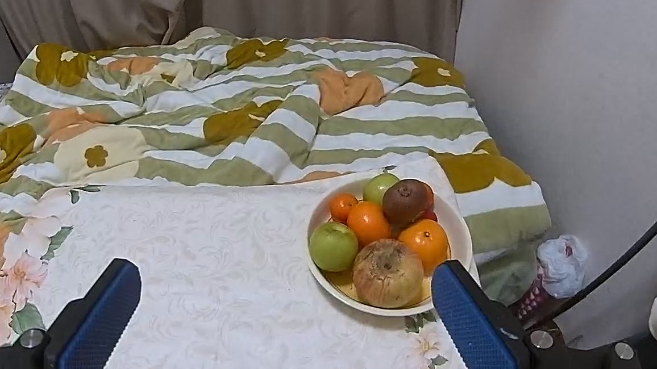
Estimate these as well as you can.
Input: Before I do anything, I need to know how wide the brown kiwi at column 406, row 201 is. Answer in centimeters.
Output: 5.5 cm
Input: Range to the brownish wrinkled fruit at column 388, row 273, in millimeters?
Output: 311 mm
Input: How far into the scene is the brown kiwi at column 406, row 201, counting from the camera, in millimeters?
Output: 355 mm
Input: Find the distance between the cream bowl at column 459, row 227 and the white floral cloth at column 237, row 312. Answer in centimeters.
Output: 28.0 cm
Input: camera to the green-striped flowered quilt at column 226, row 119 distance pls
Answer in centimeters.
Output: 89.2 cm
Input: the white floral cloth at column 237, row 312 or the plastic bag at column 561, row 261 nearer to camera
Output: The white floral cloth
